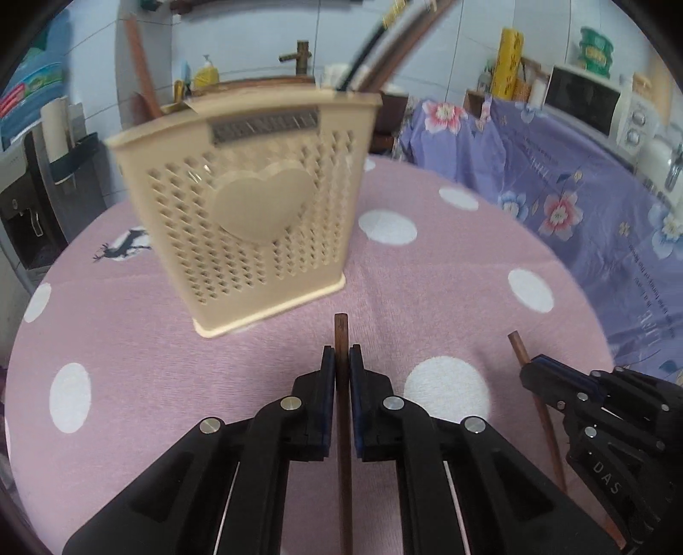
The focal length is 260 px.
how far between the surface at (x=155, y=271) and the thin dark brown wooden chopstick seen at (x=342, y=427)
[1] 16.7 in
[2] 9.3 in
2
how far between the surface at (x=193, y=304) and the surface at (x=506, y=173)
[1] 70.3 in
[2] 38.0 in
2
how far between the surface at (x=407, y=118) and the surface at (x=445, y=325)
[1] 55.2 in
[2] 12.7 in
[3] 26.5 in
3
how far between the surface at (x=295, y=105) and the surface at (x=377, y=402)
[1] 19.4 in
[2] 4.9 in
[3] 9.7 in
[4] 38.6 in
2
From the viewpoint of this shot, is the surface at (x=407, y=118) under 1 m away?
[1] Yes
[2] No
1
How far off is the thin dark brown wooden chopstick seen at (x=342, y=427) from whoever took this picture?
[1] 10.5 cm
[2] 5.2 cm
1
